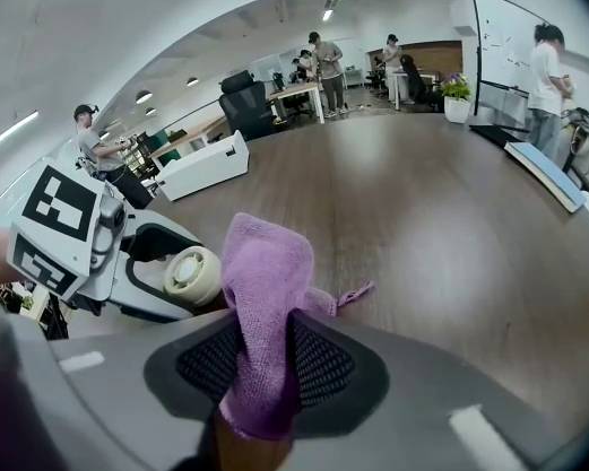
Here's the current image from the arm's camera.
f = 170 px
Prompt: how much deeper in the frame is the spot at (x=269, y=144) than the spot at (x=361, y=225)
Use cm. A rough figure will do. Leave out the unit.
Response: 29

Prompt: What depth would a depth sensor at the camera report for the spot at (x=378, y=268) (cm)? A rough figure will do. Leave out the unit.
Response: 18

Prompt: From where the camera stands, is the spot at (x=399, y=324) or the spot at (x=405, y=115) closer?
Response: spot at (x=399, y=324)

Prompt: So how far is the spot at (x=383, y=186) from the spot at (x=378, y=268) (cm)? A rough figure will do. Leave out the unit.
Response: 15

Prompt: The spot at (x=398, y=183): less than 15 cm from camera? Write 1 for yes and 0 for no.
Response: 0

